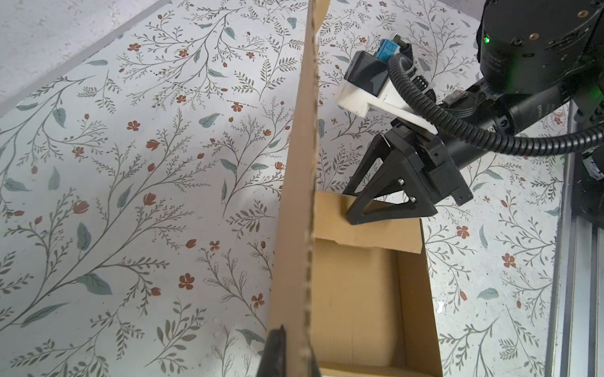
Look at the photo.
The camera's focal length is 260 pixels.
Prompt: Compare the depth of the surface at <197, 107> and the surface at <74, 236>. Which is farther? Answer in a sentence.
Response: Depth comparison of the surface at <197, 107> and the surface at <74, 236>: the farther is the surface at <197, 107>.

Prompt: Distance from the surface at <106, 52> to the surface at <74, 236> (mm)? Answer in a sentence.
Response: The real-world distance between the surface at <74, 236> and the surface at <106, 52> is approximately 266 millimeters.

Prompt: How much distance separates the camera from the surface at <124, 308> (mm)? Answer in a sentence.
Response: Along the camera's viewing axis, the surface at <124, 308> is 256 millimeters out.

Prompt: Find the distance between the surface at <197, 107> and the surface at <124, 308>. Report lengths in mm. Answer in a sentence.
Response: The distance separating the surface at <197, 107> and the surface at <124, 308> is roughly 247 millimeters.

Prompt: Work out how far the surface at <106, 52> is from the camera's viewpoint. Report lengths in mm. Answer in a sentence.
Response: Relative to the camera, the surface at <106, 52> sits at a depth of 383 millimeters.

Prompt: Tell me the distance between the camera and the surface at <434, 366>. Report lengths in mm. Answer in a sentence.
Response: The camera sees the surface at <434, 366> at a depth of 241 millimeters.

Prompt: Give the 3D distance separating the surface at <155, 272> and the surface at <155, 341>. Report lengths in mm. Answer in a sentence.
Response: Measured in 3D, the distance from the surface at <155, 272> to the surface at <155, 341> is 62 millimeters.

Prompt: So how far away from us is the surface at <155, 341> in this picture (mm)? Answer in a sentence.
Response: Along the camera's viewing axis, the surface at <155, 341> is 249 millimeters out.

